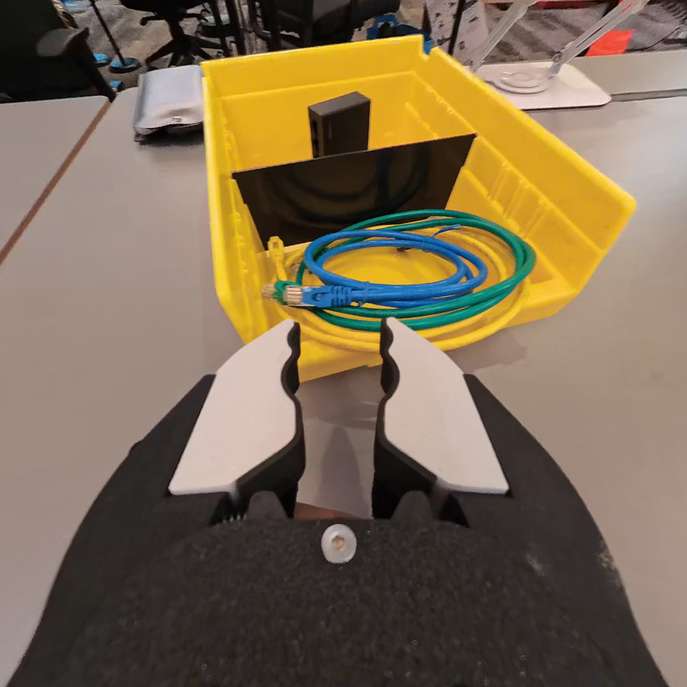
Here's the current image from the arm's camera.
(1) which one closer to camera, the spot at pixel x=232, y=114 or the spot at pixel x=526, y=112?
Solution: spot at pixel x=232, y=114
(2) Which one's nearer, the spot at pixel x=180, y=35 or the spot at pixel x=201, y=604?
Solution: spot at pixel x=201, y=604
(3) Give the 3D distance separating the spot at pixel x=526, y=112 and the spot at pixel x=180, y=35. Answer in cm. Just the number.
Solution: 283.1
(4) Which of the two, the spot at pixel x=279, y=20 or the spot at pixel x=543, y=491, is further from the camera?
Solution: spot at pixel x=279, y=20
